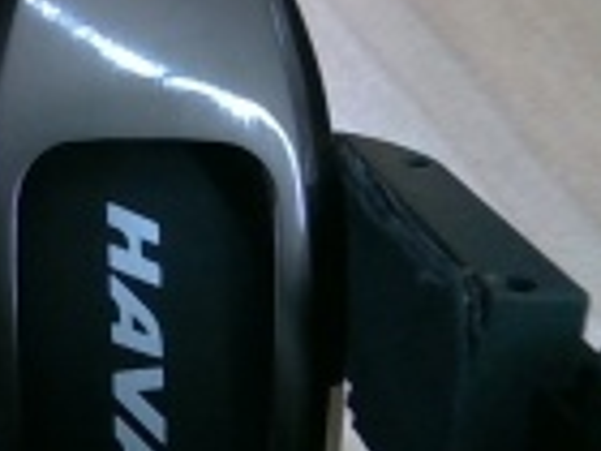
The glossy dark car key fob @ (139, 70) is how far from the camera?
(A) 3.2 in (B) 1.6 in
(A)
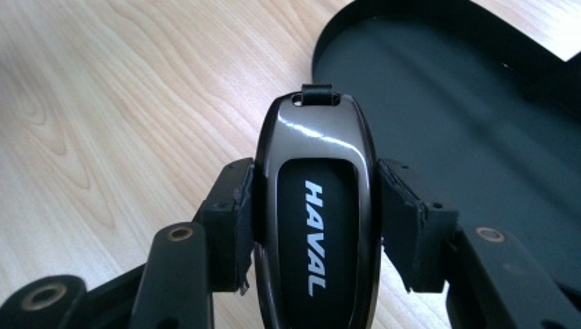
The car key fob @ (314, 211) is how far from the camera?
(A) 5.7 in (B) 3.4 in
(B)
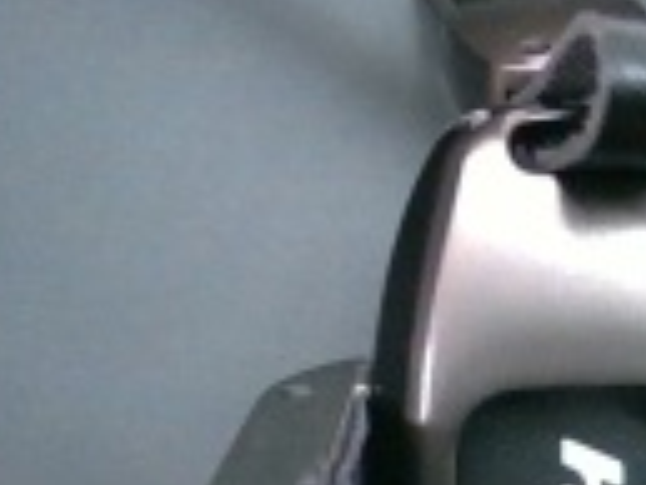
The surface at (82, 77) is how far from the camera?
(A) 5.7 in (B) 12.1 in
(A)
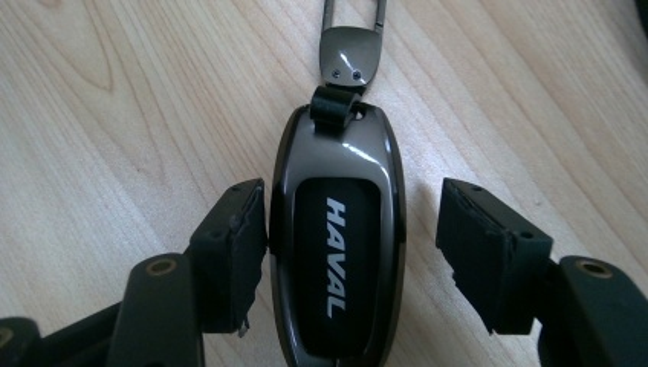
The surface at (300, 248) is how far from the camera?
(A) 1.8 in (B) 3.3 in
(B)
